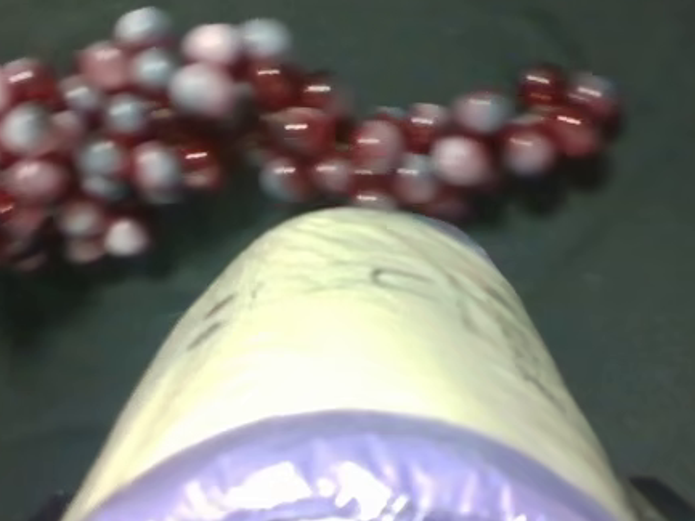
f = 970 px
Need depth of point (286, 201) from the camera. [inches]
The camera is separated from point (286, 201) by 14.1 inches.

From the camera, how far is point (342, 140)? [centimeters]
From where the picture was taken, point (342, 140) is about 34.6 centimeters away.

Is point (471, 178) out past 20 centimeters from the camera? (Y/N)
Y

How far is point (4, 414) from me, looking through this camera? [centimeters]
Measured from the camera, point (4, 414) is 39.1 centimeters away.

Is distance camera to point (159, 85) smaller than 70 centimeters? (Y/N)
Y

